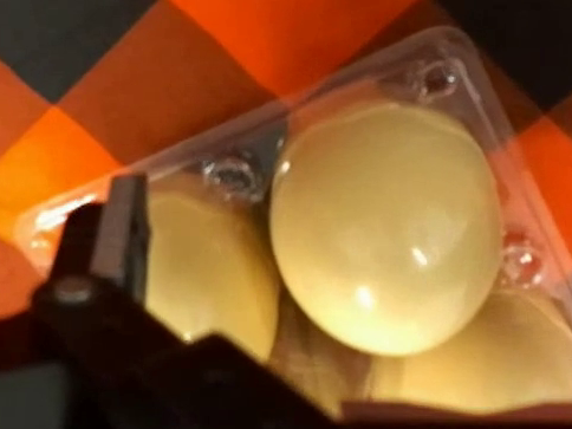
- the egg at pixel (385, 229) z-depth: 15.2 centimeters
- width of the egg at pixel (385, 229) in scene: 4.2 centimeters
